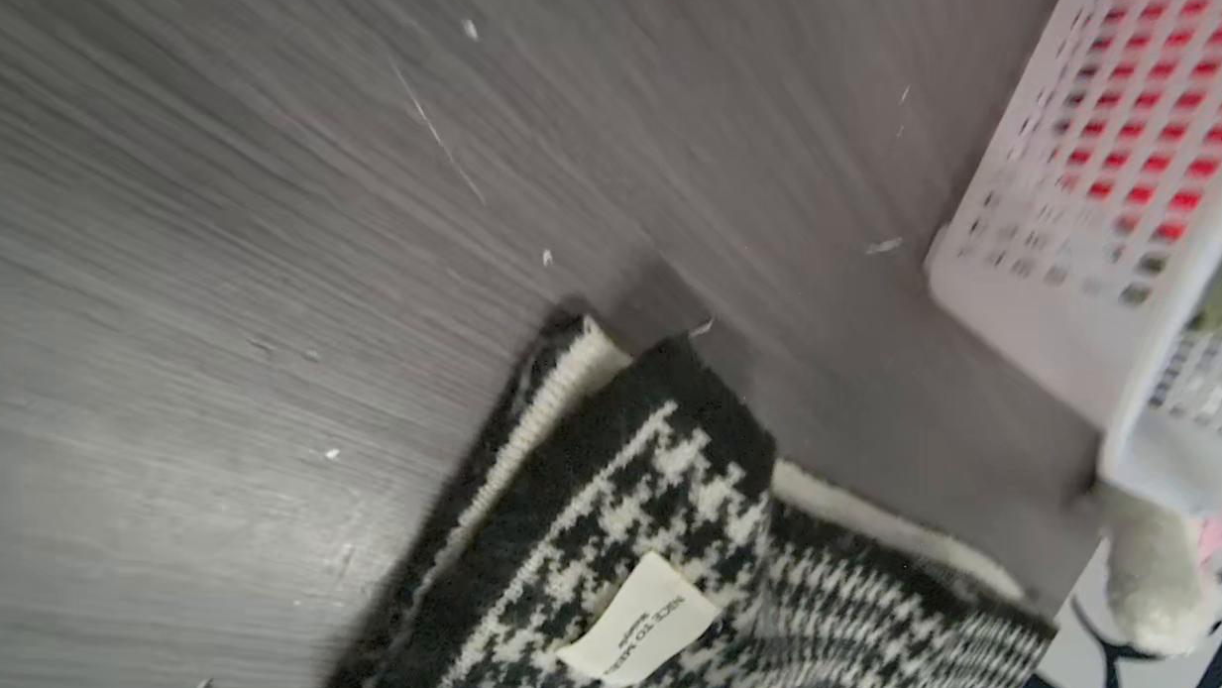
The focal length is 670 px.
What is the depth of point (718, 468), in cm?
22.9
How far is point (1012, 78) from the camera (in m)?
0.287
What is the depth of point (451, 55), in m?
0.148
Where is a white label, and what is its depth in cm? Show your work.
Position in the image: (656, 618)
Edge pixels: (598, 679), (685, 579)
Size in pixels = √((685 − 598)² + (679 − 579)²) = 133 px
Real size ≈ 4.6 cm
Depth = focal length × real size / size in pixels = 670 × 4.6 / 133 = 23.2 cm
